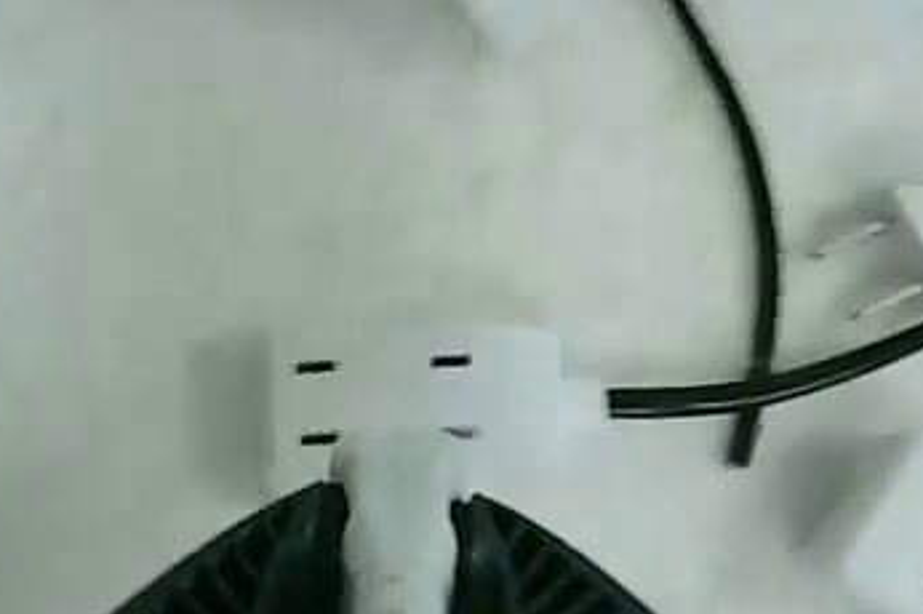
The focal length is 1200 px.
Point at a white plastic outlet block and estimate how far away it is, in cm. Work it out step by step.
Location: (486, 383)
Opposite edges: (271, 414), (602, 396)
Size in pixels = sqrt((602 - 271)^2 + (414 - 396)^2) = 331 px
Actual size ≈ 5.6 cm
Depth = focal length * actual size / size in pixels = 1200 * 5.6 / 331 = 20.3 cm
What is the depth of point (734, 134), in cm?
22.4
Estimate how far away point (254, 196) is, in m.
0.218
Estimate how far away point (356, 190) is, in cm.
21.9
